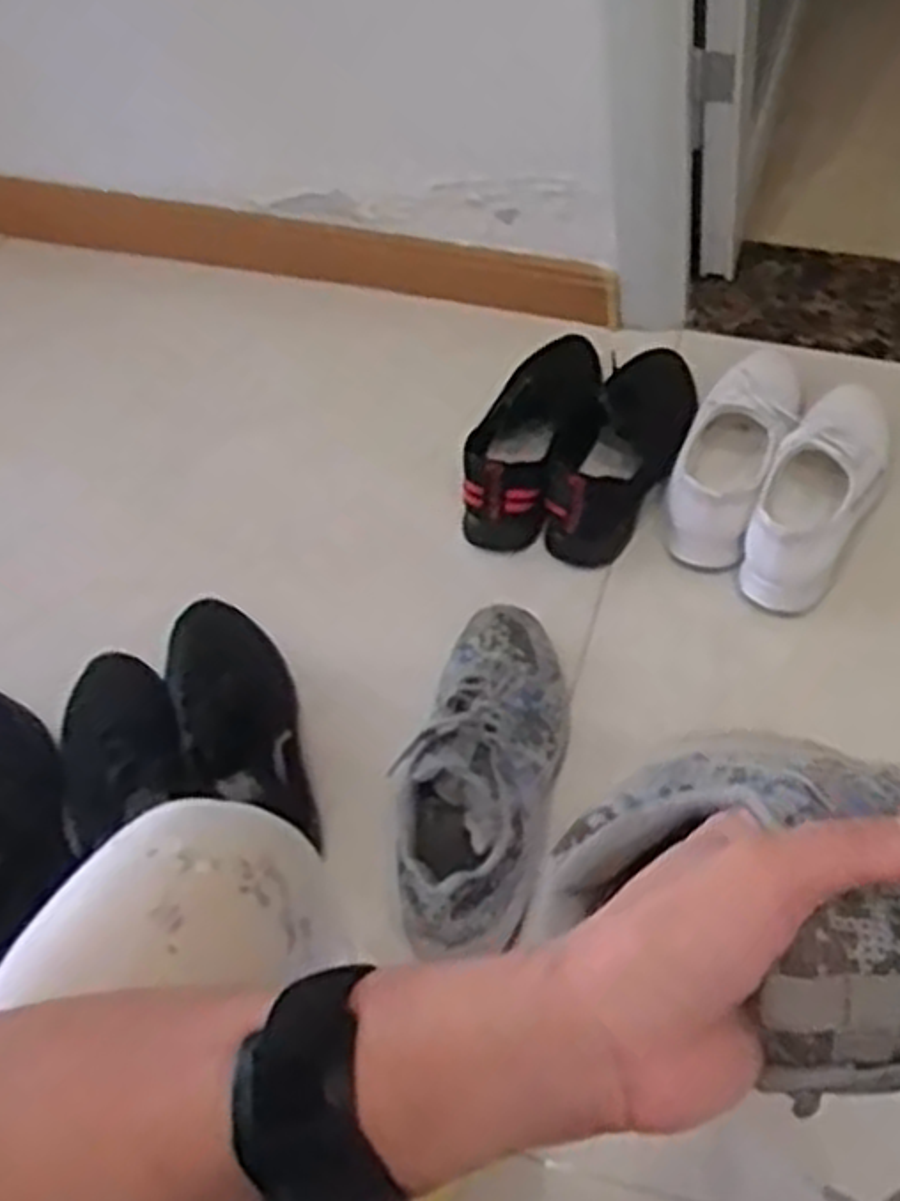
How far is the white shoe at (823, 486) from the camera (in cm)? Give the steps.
Edge pixels: (873, 393), (754, 607)
True span across the view ≈ 22.0 cm
Span in the image = sqrt((873 - 754)^2 + (607 - 393)^2) = 245 px
Focal length ≈ 1180 px
Depth = focal length * true span / span in the image = 1180 * 22.0 / 245 = 106.0 cm
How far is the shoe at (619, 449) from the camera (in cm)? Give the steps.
Edge pixels: (678, 353), (555, 560)
True span across the view ≈ 22.6 cm
Span in the image = sqrt((678 - 555)^2 + (560 - 353)^2) = 241 px
Depth = focal length * true span / span in the image = 1180 * 22.6 / 241 = 110.7 cm
